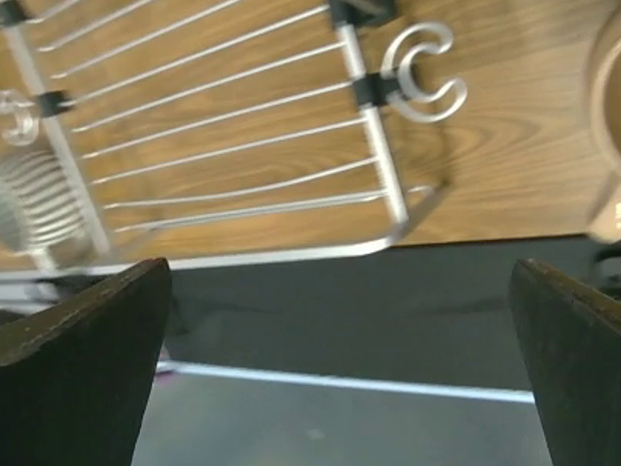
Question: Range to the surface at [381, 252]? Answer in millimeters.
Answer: Approximately 459 millimeters.

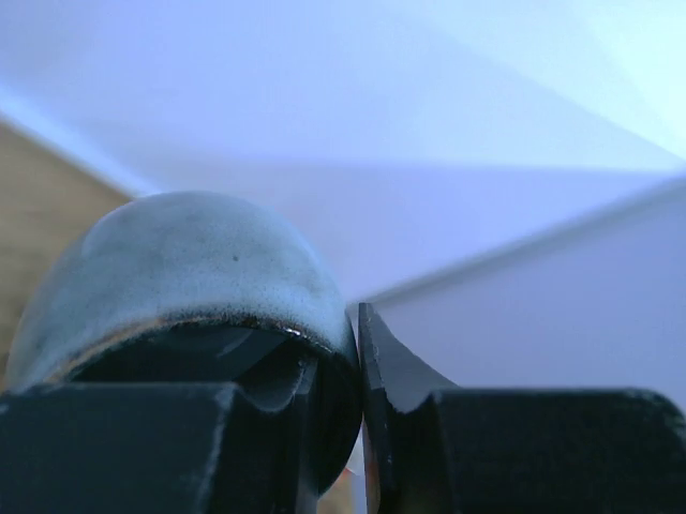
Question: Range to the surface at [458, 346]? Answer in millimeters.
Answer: Approximately 870 millimeters.

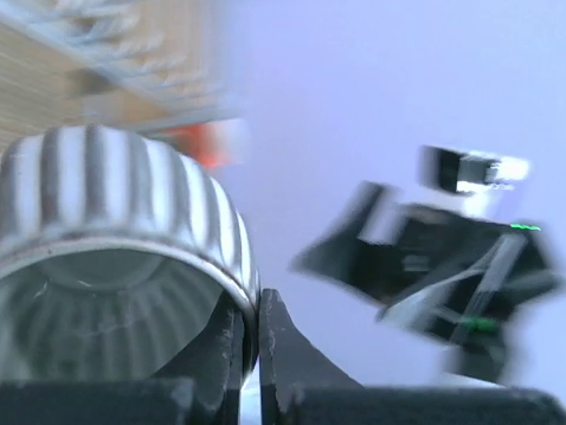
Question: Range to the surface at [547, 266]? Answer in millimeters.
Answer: Approximately 396 millimeters.

